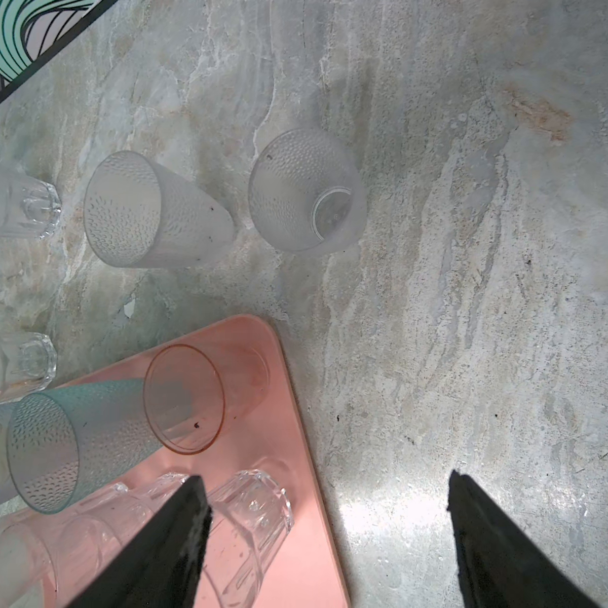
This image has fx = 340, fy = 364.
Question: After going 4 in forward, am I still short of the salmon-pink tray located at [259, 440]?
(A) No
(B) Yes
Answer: (B) Yes

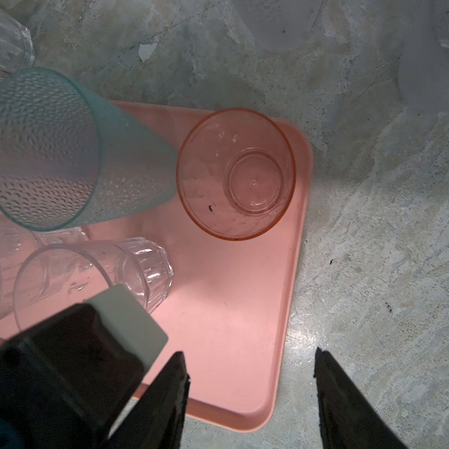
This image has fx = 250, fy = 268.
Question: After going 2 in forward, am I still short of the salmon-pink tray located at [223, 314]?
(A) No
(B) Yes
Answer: (B) Yes

